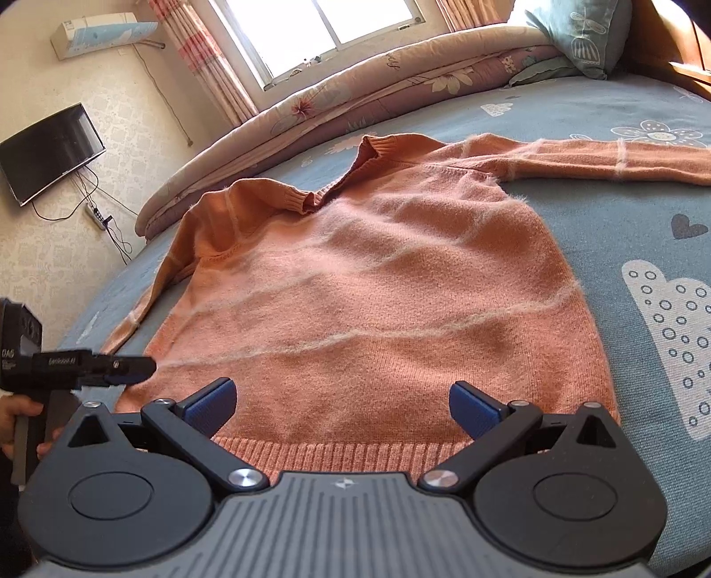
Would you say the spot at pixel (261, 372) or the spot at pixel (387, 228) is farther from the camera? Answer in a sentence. Given the spot at pixel (261, 372) and the spot at pixel (387, 228), the farther one from the lens is the spot at pixel (387, 228).
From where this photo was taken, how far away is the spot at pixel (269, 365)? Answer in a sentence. The spot at pixel (269, 365) lies at roughly 25.4 centimeters from the camera.
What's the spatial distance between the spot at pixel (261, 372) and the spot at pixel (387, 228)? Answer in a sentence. The distance of the spot at pixel (261, 372) from the spot at pixel (387, 228) is about 18.1 centimeters.
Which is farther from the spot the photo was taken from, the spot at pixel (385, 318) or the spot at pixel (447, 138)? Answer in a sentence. Of the pair the spot at pixel (385, 318) and the spot at pixel (447, 138), the one farther out is the spot at pixel (447, 138).
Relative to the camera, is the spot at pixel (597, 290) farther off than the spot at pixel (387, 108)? nope
